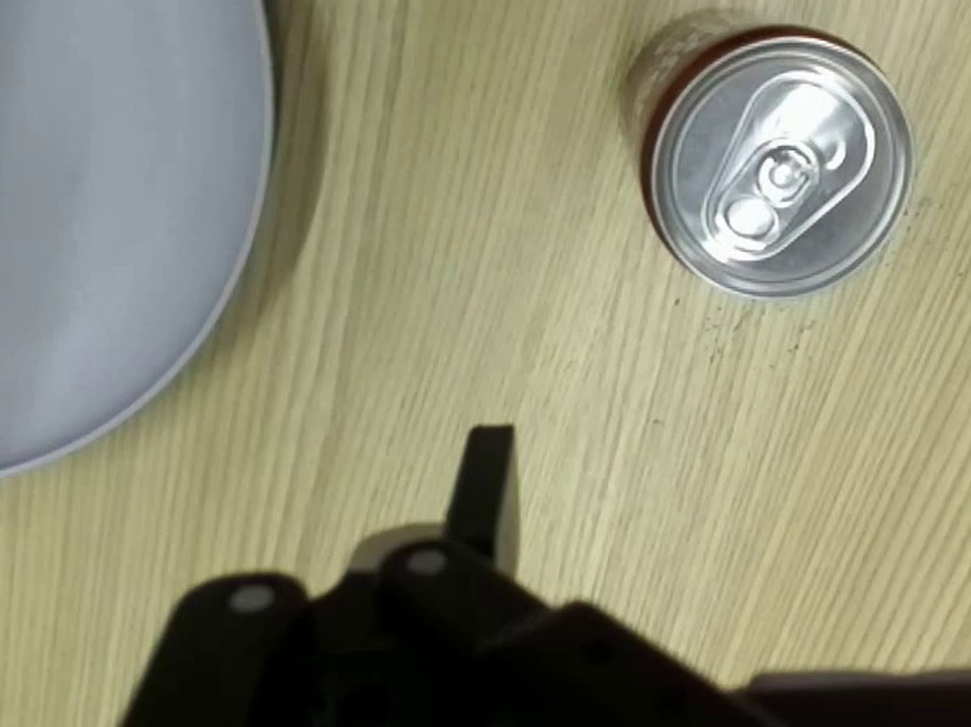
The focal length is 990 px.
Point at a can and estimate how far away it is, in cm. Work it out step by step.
Position in the image: (767, 119)
Edge pixels: (642, 179), (905, 117)
Size in the image = √((905 − 642)² + (179 − 117)²) = 270 px
True size ≈ 5.5 cm
Distance = focal length × true size ÷ size in the image = 990 × 5.5 ÷ 270 = 20.2 cm
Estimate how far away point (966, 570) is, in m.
0.360
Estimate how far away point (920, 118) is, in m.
0.302
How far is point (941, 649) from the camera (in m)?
0.371
